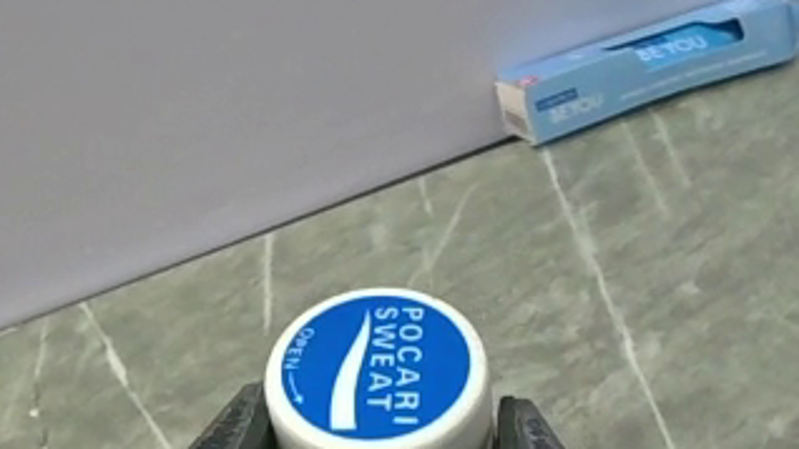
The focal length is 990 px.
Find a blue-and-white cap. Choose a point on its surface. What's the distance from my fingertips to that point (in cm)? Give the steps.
Where the fingertips would meet: at (399, 419), depth ≈ 14.9 cm
Blue-and-white cap: at (373, 380), depth ≈ 12.7 cm
Ahead = object depth - fingertip depth = 12.7 - 14.9 = -2.2 cm
Right of the fingertips ≈ -0.3 cm
Down from the fingertips ≈ -0.8 cm
Total distance = sqrt(ahead^2 + right^2 + down^2) = sqrt((-2.2)^2 + (-0.3)^2 + (-0.8)^2) = 2.4 cm
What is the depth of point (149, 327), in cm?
44.1
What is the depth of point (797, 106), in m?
0.511
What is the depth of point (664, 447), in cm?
37.0
